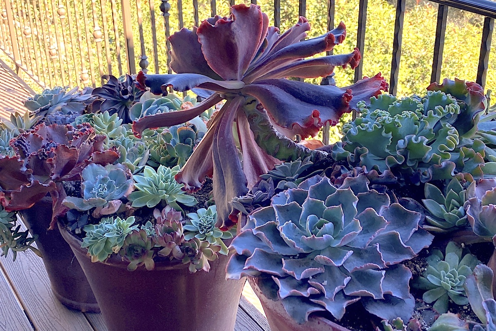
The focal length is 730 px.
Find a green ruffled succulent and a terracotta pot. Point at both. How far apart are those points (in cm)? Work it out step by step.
Green ruffled succulent: pixel (332, 249), depth ≈ 96.7 cm
Terracotta pot: pixel (59, 260), depth ≈ 166.5 cm
Gap in the image plane ≈ 55.4 cm
Depth gap = 166.5 - 96.7 = 69.8 cm
Distance = √(gap in the image plane² + depth gap²) = √(55.4² + 69.8²) = 89.1 cm
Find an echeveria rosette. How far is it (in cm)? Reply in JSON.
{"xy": [260, 77], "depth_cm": 123.2}
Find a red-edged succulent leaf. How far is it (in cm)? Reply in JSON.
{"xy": [226, 164], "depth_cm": 118.0}
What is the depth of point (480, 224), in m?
0.972
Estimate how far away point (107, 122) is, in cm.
164.5
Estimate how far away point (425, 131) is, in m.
1.051
